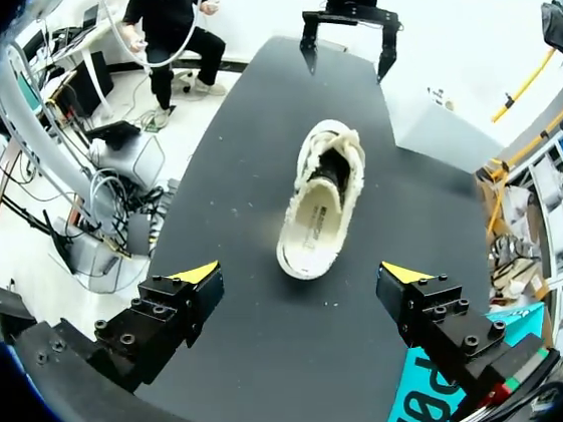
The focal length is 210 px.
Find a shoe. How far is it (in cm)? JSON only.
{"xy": [331, 162], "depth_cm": 28.7}
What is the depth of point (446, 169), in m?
0.44
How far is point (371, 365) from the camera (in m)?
0.22
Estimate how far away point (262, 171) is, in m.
0.33
